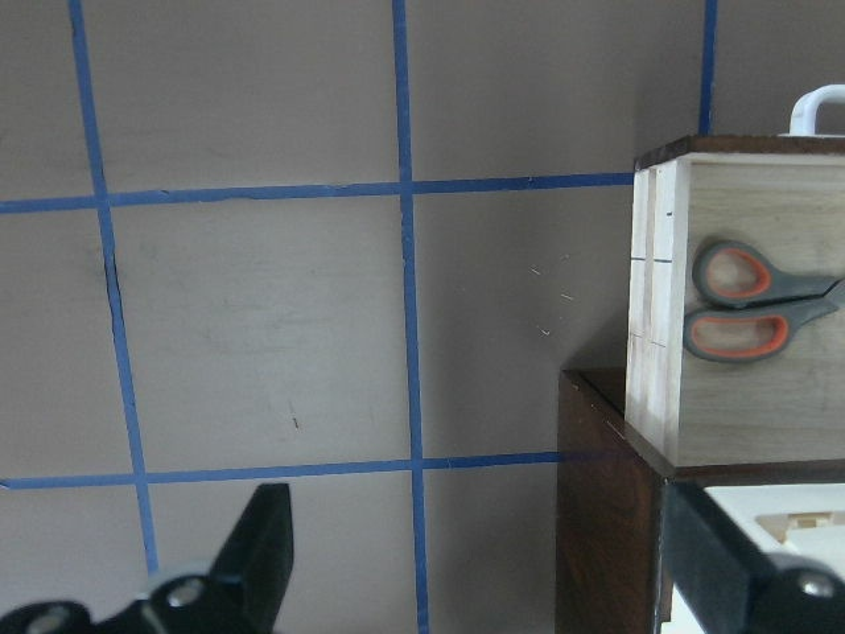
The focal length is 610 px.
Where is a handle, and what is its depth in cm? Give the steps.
Pixel: (746, 336)
Endpoints: (759, 308), (764, 356)
Apparent size = sqrt((764 - 759)^2 + (356 - 308)^2) = 48 px
Real size: about 3.1 cm
Distance = focal length * real size / apparent size = 610 * 3.1 / 48 = 39.4 cm
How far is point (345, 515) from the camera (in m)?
0.54
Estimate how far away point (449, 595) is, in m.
0.55
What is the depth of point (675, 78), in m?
0.49
